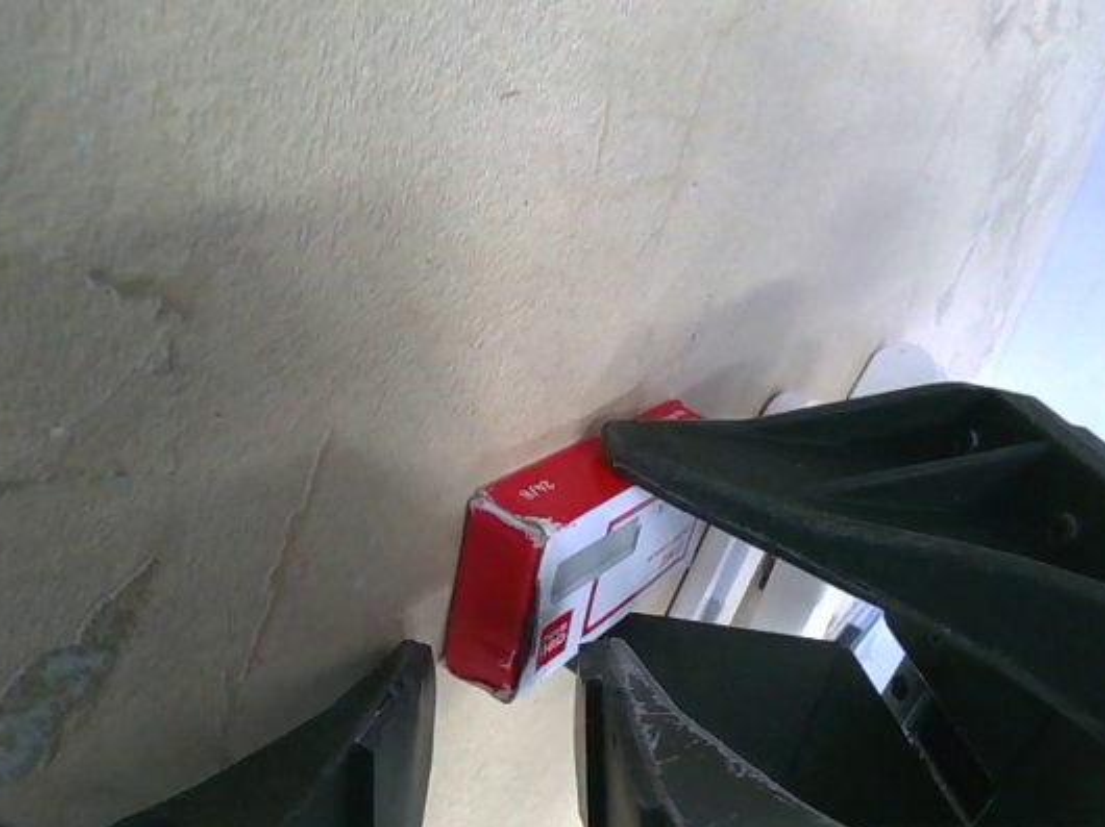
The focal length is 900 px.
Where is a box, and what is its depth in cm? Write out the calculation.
Pixel: (578, 540)
Endpoints: (447, 636), (633, 488)
Apparent span = sqrt((633 - 447)**2 + (636 - 488)**2) = 238 px
Real span ~ 4.2 cm
Distance from the camera = focal length * real span / apparent span = 900 * 4.2 / 238 = 15.9 cm
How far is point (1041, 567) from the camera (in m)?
0.13
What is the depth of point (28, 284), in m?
0.07
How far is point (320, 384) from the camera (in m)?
0.11
